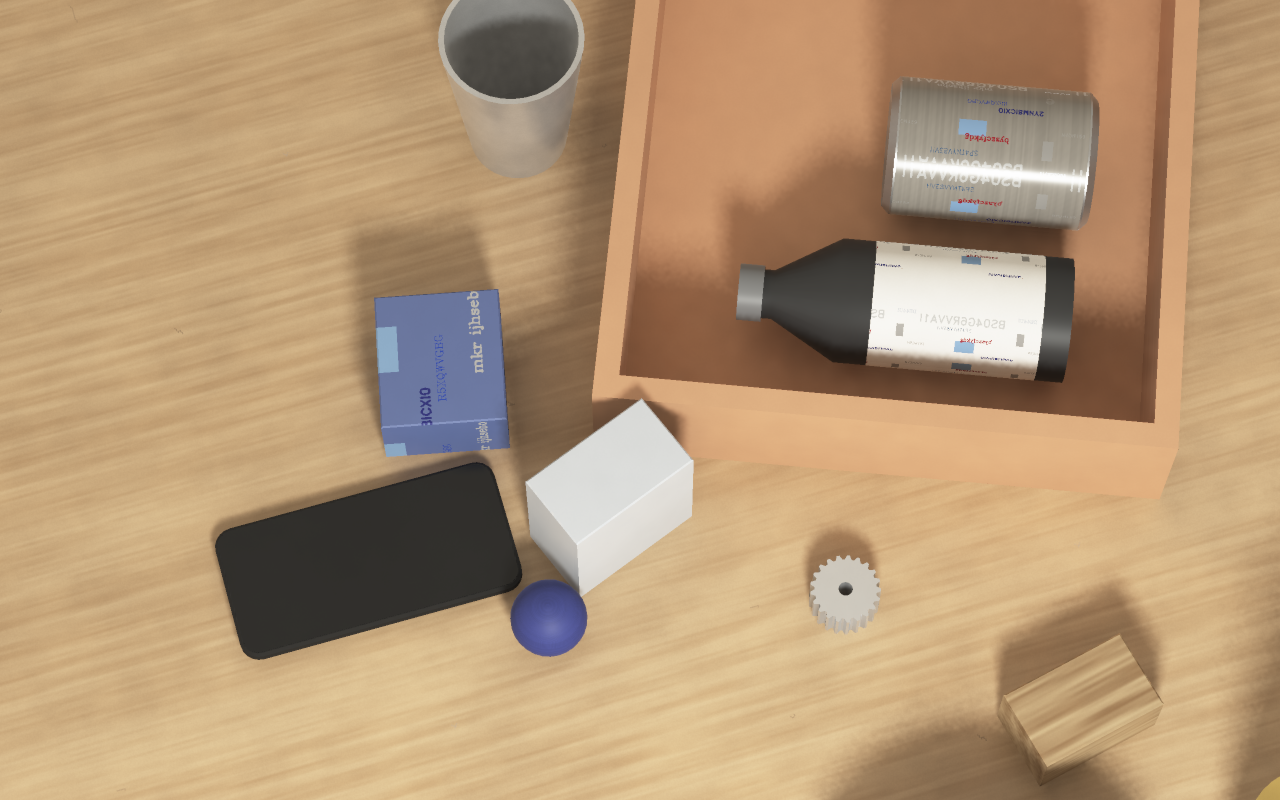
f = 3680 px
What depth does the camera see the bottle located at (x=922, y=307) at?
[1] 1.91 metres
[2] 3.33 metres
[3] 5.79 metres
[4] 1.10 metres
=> 1
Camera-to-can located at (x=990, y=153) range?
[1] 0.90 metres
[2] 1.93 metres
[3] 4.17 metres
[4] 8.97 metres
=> 2
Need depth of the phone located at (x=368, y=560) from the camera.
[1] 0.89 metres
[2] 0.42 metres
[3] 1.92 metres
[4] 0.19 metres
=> 3
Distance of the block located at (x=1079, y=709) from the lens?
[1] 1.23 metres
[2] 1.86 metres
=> 2
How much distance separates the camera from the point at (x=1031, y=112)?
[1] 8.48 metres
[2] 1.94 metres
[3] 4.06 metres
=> 2
